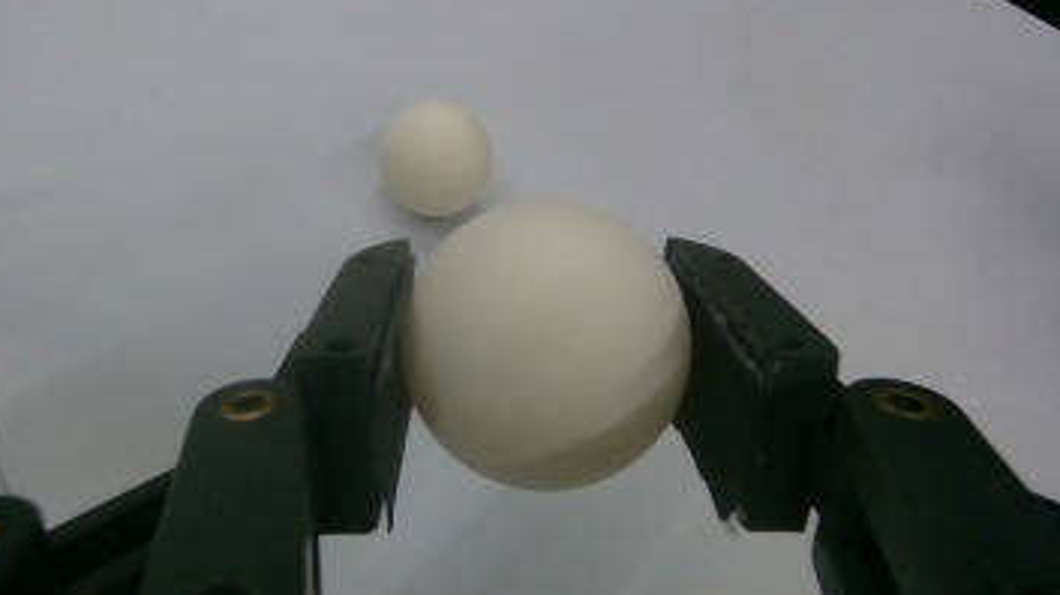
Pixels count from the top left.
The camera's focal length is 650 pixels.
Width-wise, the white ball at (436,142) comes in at 0.04 m.
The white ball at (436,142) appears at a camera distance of 0.21 m.
